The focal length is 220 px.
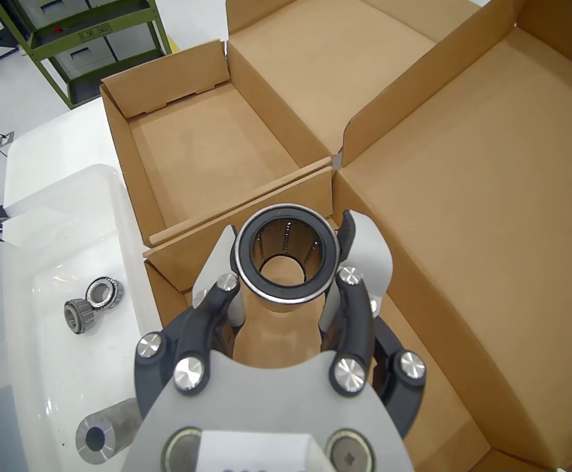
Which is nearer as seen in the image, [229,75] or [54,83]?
[229,75]

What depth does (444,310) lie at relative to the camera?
0.556 feet

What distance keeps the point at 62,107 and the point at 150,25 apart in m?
0.812

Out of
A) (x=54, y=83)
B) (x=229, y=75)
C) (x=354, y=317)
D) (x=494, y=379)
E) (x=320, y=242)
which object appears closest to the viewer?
(x=354, y=317)

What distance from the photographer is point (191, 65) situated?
1.153 feet

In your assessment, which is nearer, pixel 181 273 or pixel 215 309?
pixel 215 309

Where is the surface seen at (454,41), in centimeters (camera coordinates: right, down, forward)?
(13.8, -14.4, 14.8)

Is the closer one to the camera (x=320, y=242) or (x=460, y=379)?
(x=320, y=242)

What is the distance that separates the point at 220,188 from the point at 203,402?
0.270 meters

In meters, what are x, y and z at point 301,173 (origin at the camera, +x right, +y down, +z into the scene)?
(0.024, -0.057, 0.226)

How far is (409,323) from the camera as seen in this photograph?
220 millimetres

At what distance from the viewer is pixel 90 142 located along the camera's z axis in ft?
1.162

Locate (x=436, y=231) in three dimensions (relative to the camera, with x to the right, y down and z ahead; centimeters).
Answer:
(13.4, 0.4, 17.5)

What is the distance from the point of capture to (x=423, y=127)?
186mm

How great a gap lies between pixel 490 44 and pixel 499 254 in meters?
0.179

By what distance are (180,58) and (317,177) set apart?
0.322 meters

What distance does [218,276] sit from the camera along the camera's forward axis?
93 mm

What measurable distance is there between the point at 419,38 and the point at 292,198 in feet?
0.914

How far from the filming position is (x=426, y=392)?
0.194 metres

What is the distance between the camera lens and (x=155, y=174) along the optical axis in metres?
0.311

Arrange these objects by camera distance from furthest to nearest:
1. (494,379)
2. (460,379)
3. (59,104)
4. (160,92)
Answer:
(59,104) → (160,92) → (460,379) → (494,379)

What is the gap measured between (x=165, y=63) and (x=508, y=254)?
1.622 feet

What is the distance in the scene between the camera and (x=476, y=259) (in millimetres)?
159
